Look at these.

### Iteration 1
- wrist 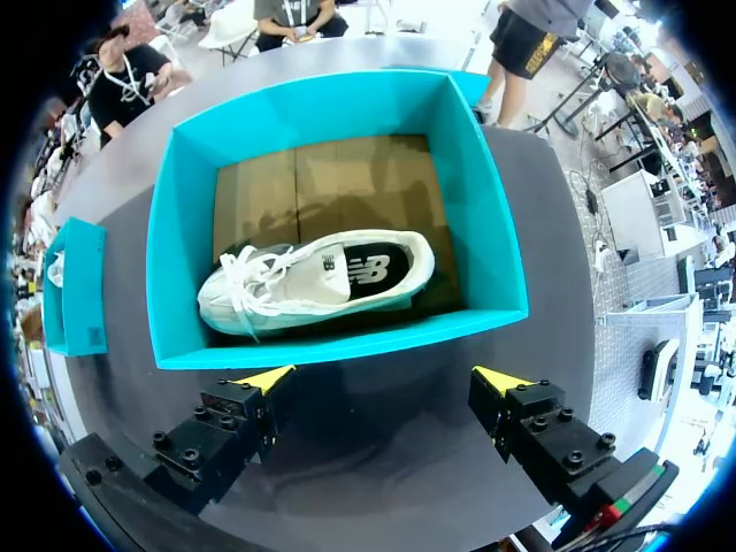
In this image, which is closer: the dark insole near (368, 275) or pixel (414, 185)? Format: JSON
{"value": "dark insole near (368, 275)"}

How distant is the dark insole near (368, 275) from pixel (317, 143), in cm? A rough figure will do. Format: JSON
{"value_cm": 23}


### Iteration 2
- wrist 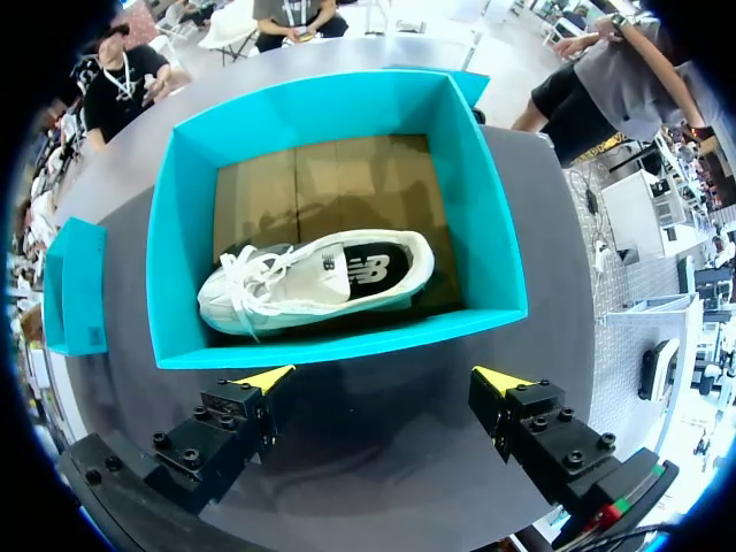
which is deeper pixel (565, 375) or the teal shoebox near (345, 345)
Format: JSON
{"value": "pixel (565, 375)"}

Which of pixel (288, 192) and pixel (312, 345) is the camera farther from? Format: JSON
{"value": "pixel (288, 192)"}

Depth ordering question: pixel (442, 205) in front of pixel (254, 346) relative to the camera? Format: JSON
{"value": false}

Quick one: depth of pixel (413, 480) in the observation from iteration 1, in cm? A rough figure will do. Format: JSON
{"value_cm": 30}

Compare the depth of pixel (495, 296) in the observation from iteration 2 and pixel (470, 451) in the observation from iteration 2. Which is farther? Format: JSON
{"value": "pixel (470, 451) in the observation from iteration 2"}


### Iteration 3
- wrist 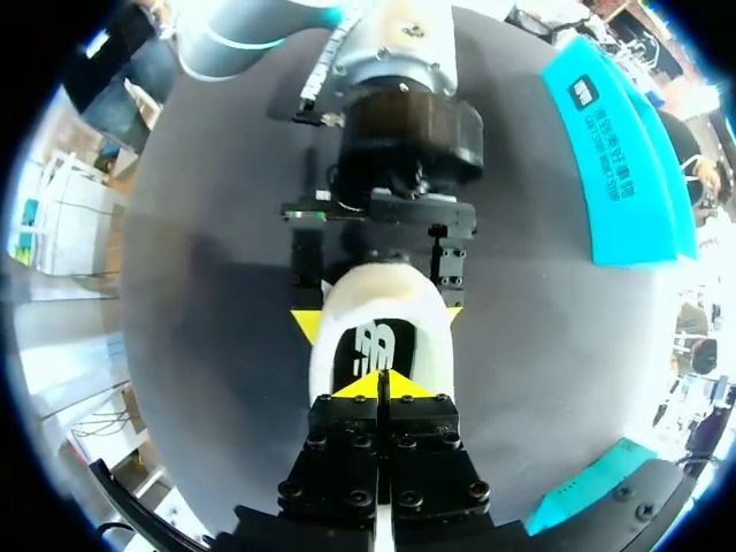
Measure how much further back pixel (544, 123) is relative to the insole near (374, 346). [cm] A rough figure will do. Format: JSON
{"value_cm": 7}

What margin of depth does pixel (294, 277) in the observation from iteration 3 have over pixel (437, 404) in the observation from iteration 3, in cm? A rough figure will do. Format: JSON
{"value_cm": 6}

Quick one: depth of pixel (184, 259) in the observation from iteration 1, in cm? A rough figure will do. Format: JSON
{"value_cm": 23}

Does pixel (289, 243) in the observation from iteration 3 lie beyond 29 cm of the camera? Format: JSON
{"value": false}

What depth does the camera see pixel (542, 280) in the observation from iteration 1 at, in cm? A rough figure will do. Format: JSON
{"value_cm": 35}

